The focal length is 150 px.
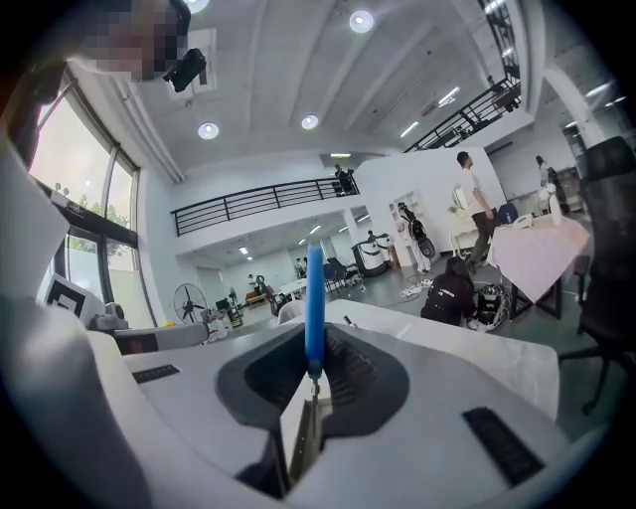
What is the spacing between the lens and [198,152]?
11.109ft

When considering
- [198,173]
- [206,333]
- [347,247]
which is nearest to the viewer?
[206,333]

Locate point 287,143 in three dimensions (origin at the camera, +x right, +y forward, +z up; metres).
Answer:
(-1.099, 4.393, 3.633)

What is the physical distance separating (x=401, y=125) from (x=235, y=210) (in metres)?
7.243

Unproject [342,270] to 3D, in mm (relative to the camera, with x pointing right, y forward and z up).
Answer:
(498, 3289, -457)

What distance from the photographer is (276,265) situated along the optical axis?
6.814 m

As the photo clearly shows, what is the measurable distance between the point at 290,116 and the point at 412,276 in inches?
230.43

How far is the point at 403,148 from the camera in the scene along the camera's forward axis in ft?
18.550

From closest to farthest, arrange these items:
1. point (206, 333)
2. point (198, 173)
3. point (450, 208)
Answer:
point (206, 333)
point (450, 208)
point (198, 173)

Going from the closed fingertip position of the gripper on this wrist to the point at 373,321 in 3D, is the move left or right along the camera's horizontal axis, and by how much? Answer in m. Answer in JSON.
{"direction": "right", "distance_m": 0.242}

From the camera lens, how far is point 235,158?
381.3 centimetres

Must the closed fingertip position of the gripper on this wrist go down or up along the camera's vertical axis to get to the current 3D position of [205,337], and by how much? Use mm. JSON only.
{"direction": "down", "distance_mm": 48}

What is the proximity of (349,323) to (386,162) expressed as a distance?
4.474 m

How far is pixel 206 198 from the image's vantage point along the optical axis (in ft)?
11.485

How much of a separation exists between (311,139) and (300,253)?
483.6cm

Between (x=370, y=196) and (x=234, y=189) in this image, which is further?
(x=370, y=196)

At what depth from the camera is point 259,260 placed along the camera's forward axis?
6601 mm

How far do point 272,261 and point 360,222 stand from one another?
14.625ft

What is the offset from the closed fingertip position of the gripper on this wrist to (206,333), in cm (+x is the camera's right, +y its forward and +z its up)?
(-12.5, 2.9, -4.4)

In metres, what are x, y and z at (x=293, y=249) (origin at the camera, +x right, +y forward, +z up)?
(-1.251, 7.014, 0.068)

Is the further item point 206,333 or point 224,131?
point 224,131

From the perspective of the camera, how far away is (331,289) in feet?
13.601

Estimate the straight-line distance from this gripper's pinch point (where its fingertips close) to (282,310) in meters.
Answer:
1.273

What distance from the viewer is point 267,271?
6.685 m

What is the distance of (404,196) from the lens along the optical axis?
11.342 ft

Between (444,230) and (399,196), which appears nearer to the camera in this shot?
(444,230)

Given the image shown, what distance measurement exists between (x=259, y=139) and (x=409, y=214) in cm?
500.4
